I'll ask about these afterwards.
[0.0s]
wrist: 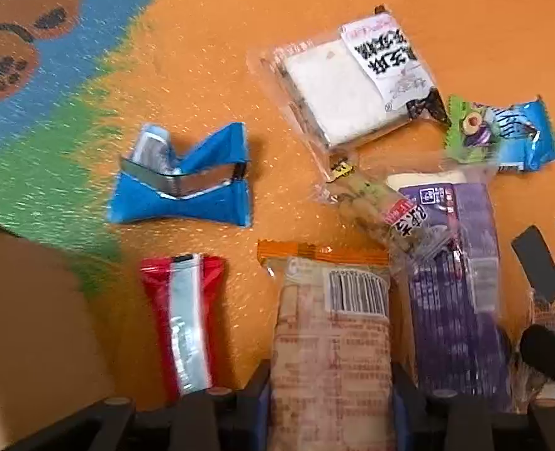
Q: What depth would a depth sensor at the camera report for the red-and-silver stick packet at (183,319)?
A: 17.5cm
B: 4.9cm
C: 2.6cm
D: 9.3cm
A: A: 17.5cm
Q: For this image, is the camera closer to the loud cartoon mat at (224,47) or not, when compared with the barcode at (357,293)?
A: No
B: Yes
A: A: No
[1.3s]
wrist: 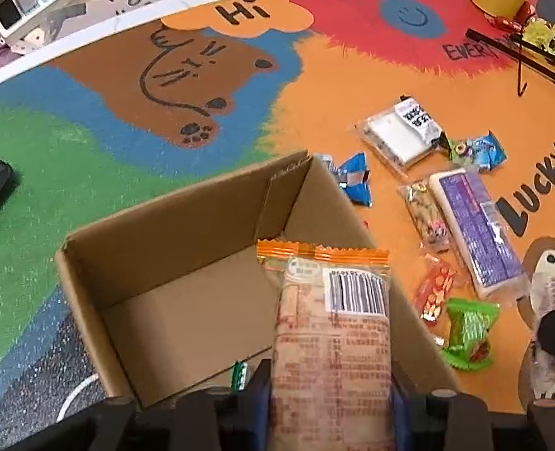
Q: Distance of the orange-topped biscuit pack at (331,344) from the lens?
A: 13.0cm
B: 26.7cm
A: A: 13.0cm
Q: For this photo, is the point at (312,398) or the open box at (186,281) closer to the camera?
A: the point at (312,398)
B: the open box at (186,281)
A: A: the point at (312,398)
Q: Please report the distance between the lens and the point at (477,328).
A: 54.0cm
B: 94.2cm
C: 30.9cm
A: C: 30.9cm
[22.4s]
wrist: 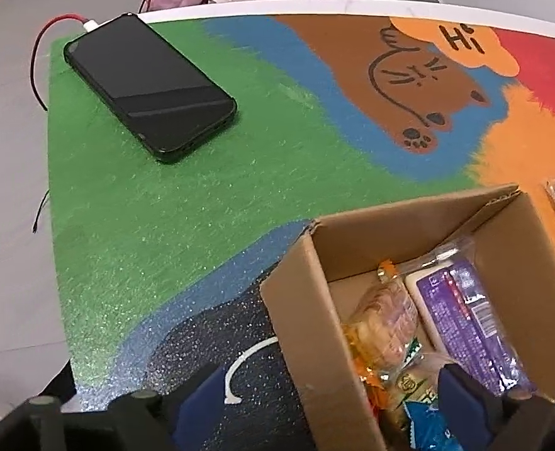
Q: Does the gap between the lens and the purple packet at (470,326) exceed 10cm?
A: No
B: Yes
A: B: Yes
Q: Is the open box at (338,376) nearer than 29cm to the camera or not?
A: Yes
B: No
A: A: Yes
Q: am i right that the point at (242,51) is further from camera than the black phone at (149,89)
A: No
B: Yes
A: B: Yes
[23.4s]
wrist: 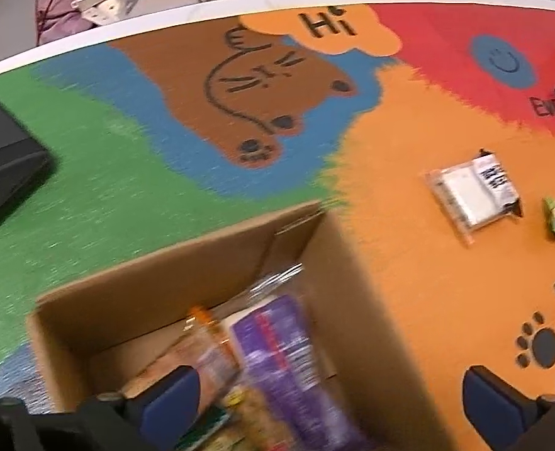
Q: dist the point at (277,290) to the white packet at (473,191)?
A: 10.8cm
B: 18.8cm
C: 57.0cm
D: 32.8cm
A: B: 18.8cm
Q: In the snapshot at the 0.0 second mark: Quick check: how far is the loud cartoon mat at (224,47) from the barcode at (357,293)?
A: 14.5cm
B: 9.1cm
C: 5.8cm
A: A: 14.5cm
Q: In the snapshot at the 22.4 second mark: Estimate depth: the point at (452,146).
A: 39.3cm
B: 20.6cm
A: A: 39.3cm
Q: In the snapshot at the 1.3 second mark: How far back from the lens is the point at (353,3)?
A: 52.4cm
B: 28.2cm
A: A: 52.4cm
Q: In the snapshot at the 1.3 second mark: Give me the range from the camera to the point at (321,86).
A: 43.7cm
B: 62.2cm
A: A: 43.7cm
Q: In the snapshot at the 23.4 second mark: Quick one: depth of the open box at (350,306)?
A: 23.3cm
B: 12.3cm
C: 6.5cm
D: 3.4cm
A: A: 23.3cm
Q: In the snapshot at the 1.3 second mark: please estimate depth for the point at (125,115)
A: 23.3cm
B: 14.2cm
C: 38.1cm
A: C: 38.1cm
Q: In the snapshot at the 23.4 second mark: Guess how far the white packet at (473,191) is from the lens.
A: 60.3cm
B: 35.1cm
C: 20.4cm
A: B: 35.1cm
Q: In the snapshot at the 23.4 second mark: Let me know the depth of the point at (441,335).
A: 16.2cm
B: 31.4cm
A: B: 31.4cm
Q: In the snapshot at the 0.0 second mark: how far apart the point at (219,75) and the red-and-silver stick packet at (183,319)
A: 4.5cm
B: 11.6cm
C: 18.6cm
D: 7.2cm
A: B: 11.6cm
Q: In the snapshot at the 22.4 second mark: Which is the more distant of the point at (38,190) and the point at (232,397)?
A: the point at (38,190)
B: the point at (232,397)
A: A: the point at (38,190)
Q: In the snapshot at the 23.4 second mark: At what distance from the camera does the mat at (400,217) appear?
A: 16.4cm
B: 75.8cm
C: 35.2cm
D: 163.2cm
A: C: 35.2cm
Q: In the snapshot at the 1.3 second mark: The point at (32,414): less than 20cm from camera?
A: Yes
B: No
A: B: No
